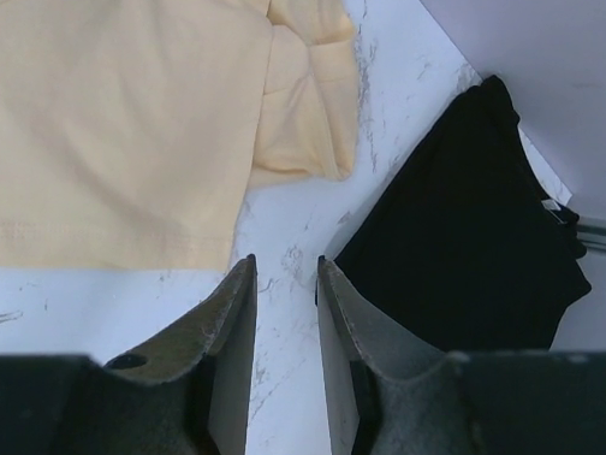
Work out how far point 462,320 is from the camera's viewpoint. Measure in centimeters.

40.3 cm

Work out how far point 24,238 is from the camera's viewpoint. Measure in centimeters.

26.0 cm

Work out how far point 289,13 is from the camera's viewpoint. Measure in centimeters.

31.7 cm

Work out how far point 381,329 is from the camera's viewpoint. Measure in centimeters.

9.1 cm

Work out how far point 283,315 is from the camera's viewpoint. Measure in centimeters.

35.3 cm

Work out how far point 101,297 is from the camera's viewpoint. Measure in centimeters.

28.9 cm

